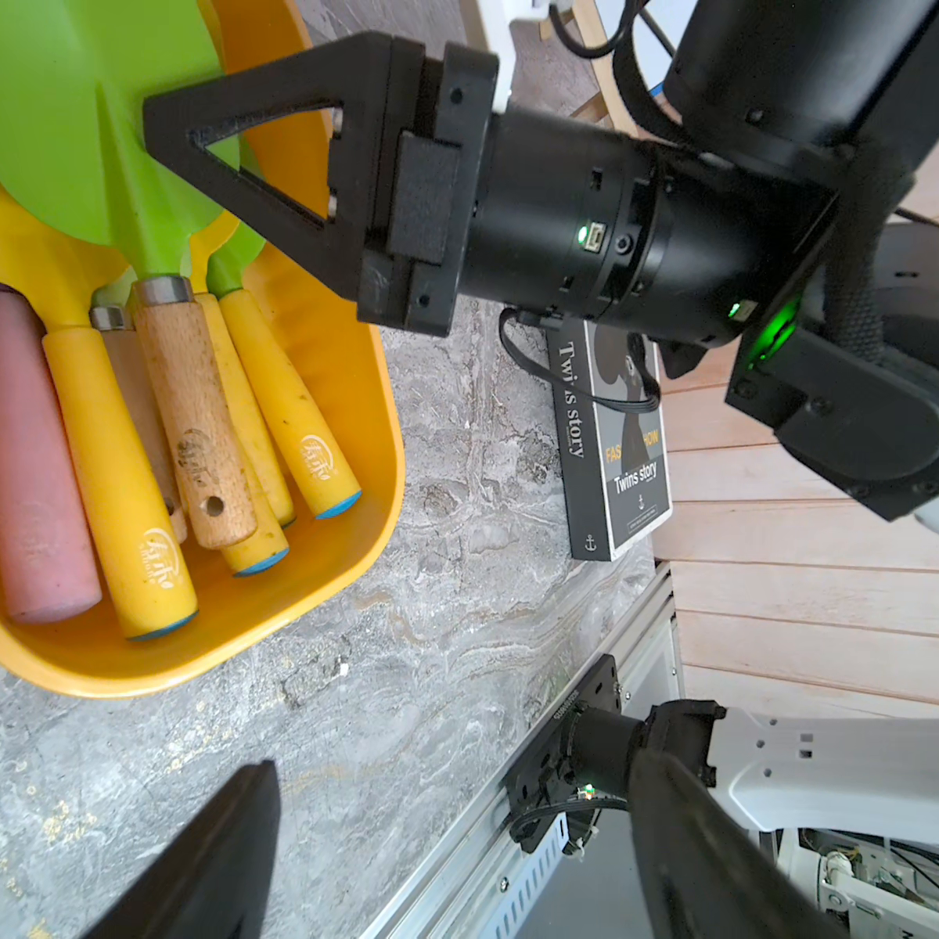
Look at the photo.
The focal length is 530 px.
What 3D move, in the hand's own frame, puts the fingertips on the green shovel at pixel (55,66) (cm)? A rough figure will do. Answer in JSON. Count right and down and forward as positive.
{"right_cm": -11, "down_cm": -12, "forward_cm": 12}
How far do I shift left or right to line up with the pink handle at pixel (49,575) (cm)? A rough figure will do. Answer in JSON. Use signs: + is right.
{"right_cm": -13}
